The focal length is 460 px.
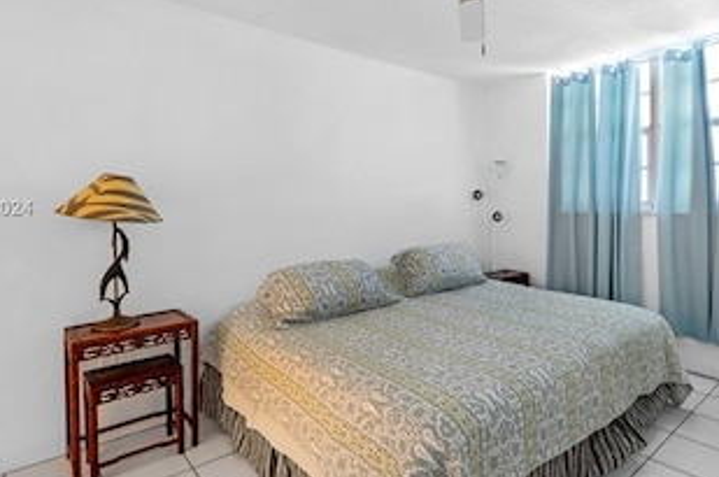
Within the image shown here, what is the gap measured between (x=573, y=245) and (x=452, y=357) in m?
2.05

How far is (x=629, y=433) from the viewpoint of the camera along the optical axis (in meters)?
2.07

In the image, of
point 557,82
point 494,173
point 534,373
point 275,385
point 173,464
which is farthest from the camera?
point 494,173

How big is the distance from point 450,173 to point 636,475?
9.26ft

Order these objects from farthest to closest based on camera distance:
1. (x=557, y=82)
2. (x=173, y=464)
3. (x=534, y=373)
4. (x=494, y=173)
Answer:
(x=494, y=173) > (x=557, y=82) > (x=173, y=464) > (x=534, y=373)

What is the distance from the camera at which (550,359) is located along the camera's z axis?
1.92m

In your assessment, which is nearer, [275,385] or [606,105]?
[275,385]

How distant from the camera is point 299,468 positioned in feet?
6.98

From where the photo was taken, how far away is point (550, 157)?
12.1 ft

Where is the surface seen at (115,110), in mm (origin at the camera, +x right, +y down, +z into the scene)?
(-1200, -712, 2899)

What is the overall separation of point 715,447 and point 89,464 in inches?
117

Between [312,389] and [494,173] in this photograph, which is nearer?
[312,389]

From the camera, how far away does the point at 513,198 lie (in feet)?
13.5

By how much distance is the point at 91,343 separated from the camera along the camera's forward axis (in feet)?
8.28

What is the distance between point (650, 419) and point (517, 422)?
1.15 m

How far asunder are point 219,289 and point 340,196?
103 cm

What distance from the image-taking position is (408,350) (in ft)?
7.20

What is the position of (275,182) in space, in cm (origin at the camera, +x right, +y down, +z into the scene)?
(-46, -40, 338)

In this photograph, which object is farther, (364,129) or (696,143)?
(364,129)

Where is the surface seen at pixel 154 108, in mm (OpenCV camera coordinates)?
(-1050, -761, 2993)

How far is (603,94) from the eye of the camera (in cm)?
316

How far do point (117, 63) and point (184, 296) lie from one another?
1.33 metres

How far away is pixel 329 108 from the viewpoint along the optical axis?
3525 mm
